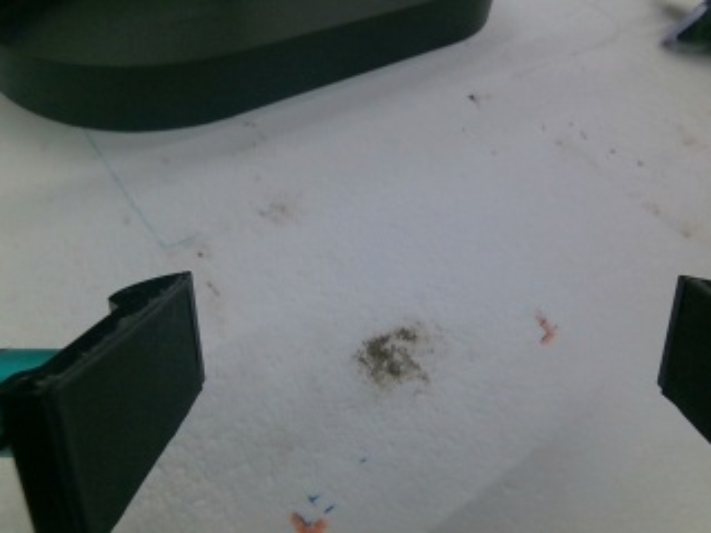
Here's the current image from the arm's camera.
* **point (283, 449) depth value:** 134 millimetres
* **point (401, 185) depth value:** 203 millimetres
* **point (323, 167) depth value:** 206 millimetres
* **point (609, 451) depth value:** 140 millimetres
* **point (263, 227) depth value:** 183 millimetres
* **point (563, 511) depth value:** 129 millimetres
